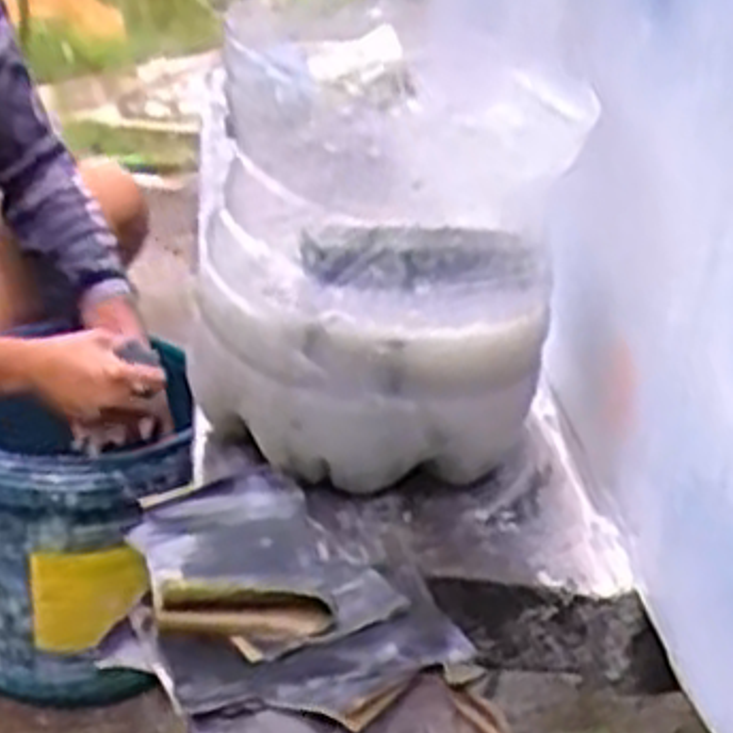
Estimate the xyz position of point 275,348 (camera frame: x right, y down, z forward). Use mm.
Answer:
(-39, -8, 621)

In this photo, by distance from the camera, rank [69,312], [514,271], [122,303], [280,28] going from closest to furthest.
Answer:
[514,271] → [280,28] → [122,303] → [69,312]

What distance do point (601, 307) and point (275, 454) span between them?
175 millimetres

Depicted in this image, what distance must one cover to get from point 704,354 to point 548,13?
0.370m

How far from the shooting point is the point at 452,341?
60.9cm

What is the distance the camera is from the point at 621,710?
1579mm

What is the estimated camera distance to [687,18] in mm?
591

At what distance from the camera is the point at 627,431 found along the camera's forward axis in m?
0.643

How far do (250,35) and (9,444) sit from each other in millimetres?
836

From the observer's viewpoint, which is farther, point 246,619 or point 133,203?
point 133,203

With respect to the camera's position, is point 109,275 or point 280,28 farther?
point 109,275

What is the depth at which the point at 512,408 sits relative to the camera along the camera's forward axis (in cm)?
64.7

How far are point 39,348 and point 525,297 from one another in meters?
0.859

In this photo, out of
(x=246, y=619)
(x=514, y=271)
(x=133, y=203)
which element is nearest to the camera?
(x=246, y=619)

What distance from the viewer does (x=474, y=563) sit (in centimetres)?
61.0

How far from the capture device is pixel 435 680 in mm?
531

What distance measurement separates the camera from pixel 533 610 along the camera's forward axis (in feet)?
1.995

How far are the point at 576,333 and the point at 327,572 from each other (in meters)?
0.199

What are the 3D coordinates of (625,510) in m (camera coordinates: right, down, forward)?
(0.116, 0.065, 0.631)

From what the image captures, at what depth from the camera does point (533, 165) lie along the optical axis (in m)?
0.641

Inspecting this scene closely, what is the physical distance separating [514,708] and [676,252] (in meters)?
1.090

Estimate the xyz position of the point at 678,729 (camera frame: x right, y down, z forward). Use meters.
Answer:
(0.346, 0.403, 1.544)

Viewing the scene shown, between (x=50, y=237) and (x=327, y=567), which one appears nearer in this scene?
(x=327, y=567)
